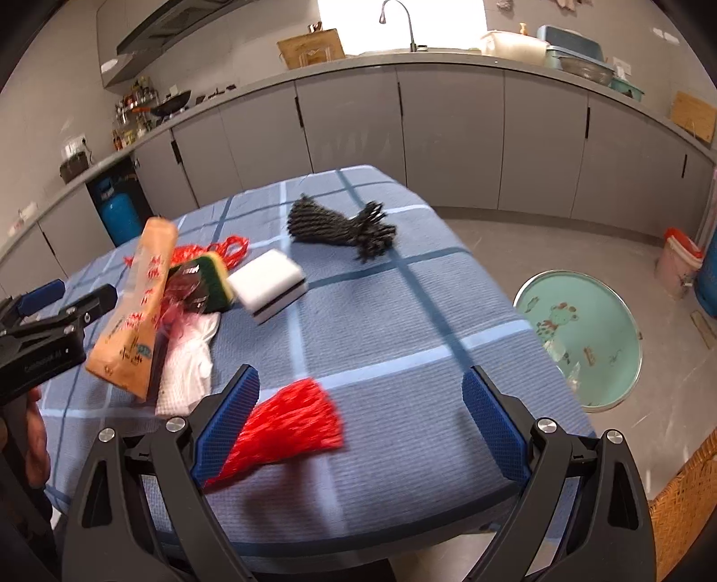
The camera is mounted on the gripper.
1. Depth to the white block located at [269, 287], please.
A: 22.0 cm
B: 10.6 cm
A
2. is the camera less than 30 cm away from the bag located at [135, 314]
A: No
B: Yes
B
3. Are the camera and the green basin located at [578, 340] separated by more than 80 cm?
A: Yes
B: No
B
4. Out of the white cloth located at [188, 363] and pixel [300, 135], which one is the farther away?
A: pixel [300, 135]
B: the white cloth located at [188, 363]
A
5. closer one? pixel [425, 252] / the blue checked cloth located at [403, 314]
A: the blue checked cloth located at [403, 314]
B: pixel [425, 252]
A
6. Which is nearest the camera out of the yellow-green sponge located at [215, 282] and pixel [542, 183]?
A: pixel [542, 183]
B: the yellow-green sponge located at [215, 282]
B
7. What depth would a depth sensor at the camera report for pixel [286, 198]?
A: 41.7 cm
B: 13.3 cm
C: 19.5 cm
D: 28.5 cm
A
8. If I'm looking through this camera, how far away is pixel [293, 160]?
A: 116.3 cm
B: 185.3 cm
A
